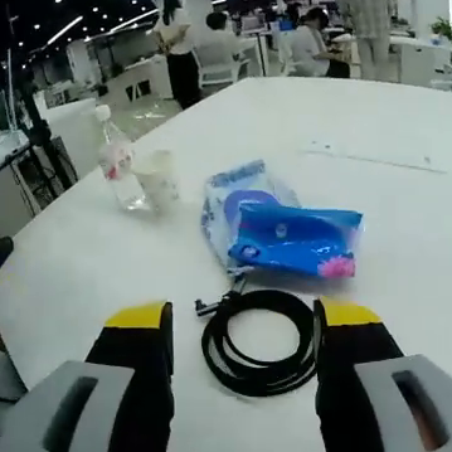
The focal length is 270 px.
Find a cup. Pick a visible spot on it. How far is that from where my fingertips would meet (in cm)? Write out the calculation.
Where the fingertips would meet: at (263, 299), depth ≈ 12.8 cm
Cup: at (154, 169), depth ≈ 35.6 cm
Forward = object depth - fingertip depth = 35.6 - 12.8 = 22.8 cm
Right of the fingertips ≈ -13.2 cm
Down from the fingertips ≈ -8.5 cm
Straight-line distance = √(forward² + right² + down²) = √(22.8² + (-13.2)² + (-8.5)²) = 27.7 cm
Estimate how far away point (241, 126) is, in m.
0.637
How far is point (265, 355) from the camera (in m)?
0.203
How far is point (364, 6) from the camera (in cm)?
186.3
